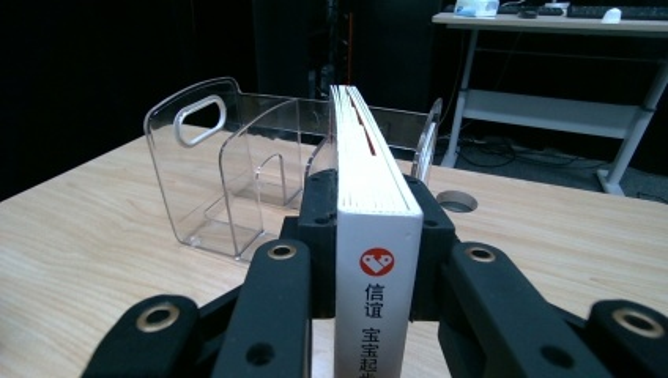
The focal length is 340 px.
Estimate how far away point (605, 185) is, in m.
1.59
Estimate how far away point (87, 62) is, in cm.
108.1
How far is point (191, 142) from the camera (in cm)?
35.3
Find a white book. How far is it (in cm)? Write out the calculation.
Position in the image: (378, 213)
Edges: (337, 231), (421, 230)
Size in the image = √((421 − 337)² + (231 − 230)²) = 84 px
True size ≈ 1.7 cm
Depth = focal length × true size / size in the image = 340 × 1.7 / 84 = 6.9 cm
